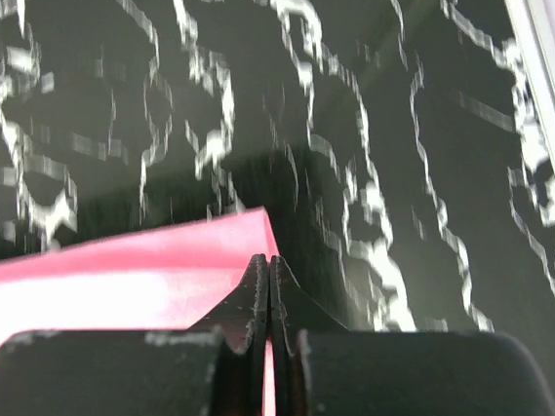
Relative to the camera, is point <67, 248> farther off than point <540, 73>? Return a boolean.
false
If I drew a straight line from point <475, 39> to point <487, 82>, how long would it be? Tell me briefly.
Just about 2.3 cm.
Find the distance between point <540, 73> and point <454, 271>. Answer in a sentence.
The distance is about 12.2 cm.
